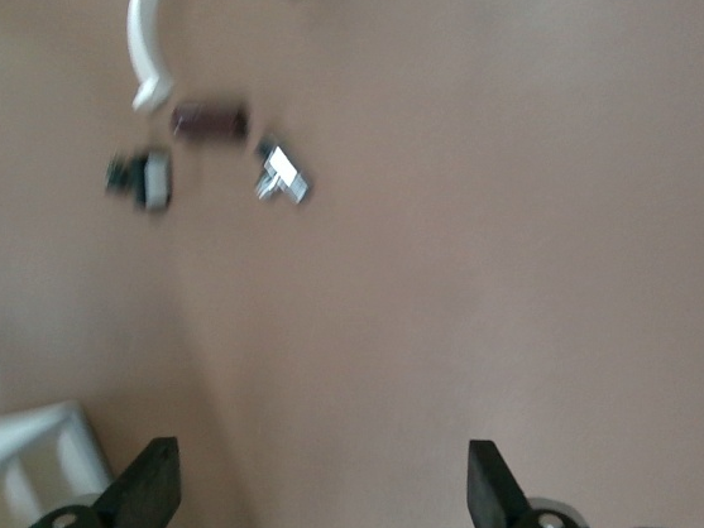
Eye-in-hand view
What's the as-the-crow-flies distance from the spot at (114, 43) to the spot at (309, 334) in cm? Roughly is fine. Just about 32cm.
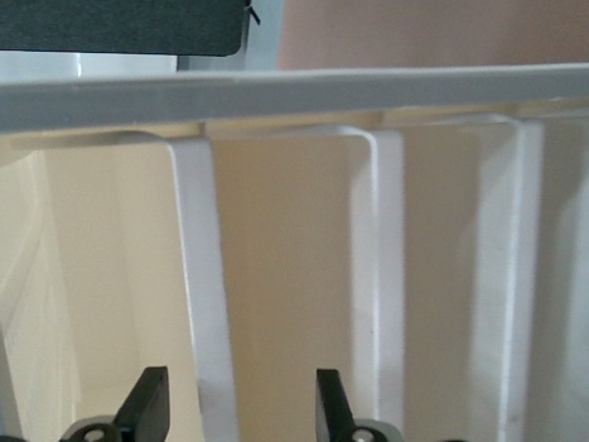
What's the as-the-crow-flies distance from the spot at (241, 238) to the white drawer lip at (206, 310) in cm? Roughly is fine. Just about 11cm.
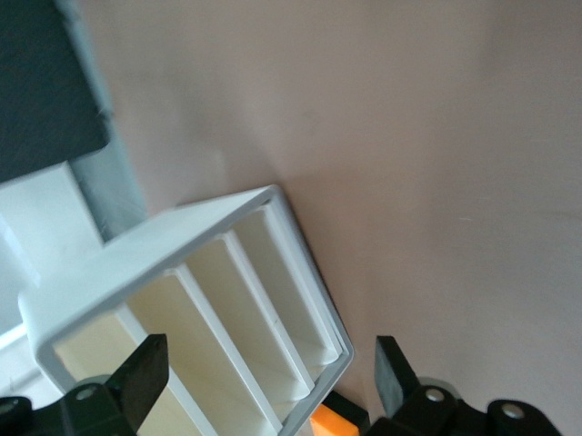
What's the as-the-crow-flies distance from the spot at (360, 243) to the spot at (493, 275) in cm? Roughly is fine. Just about 14cm.
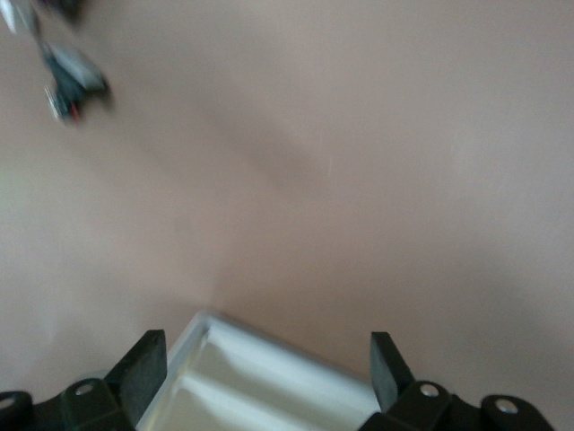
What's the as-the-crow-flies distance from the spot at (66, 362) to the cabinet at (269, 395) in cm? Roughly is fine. Just about 31cm.
